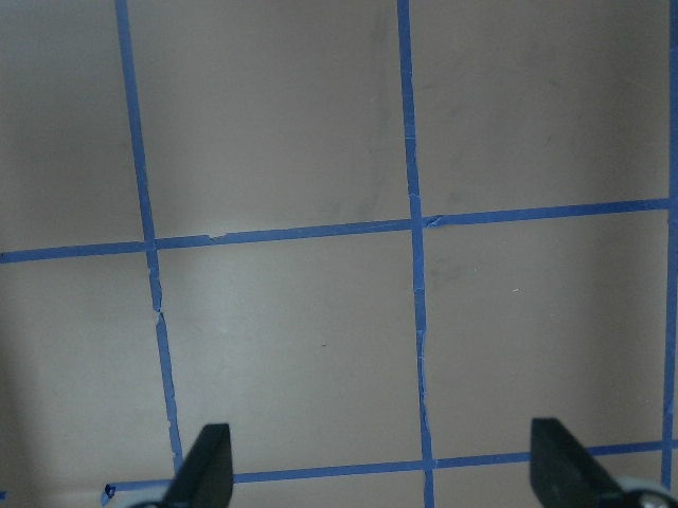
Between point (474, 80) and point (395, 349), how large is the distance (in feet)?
0.836

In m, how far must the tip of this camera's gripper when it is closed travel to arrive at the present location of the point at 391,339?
0.309

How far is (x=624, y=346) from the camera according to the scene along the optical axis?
468 mm

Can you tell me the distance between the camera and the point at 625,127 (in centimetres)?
43.9

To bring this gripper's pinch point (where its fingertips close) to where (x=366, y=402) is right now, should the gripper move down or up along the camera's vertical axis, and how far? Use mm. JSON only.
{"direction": "down", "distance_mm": 84}

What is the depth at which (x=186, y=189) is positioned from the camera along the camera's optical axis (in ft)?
1.461

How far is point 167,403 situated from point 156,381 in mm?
25

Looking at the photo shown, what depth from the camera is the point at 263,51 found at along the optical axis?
0.429 meters

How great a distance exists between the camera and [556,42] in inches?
16.87

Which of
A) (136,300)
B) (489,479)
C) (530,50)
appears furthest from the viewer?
(489,479)

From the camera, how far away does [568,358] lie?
47.0 centimetres

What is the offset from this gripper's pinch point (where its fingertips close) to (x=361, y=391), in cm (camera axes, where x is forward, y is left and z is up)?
(31.3, -0.8, -7.3)

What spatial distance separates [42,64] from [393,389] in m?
0.433

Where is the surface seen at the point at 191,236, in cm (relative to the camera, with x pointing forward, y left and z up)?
(45.1, 13.7, 1.8)

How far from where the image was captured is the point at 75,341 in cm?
46.3

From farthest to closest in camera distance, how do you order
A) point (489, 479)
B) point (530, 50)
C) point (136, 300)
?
point (489, 479), point (136, 300), point (530, 50)

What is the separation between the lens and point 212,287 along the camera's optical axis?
458mm

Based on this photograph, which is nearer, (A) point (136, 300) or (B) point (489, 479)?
(A) point (136, 300)

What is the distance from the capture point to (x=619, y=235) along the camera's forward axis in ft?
1.487

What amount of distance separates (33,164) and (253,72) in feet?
0.707

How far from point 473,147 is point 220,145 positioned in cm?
22.6

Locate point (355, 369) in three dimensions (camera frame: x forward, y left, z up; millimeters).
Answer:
(470, -14, -109)

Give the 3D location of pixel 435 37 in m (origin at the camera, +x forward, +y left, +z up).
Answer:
(0.427, -0.083, 0.190)

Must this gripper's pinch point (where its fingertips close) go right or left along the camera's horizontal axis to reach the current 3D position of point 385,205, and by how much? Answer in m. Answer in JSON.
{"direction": "right", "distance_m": 0.028}

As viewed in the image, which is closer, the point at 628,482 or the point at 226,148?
the point at 226,148

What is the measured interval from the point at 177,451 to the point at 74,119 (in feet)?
1.067
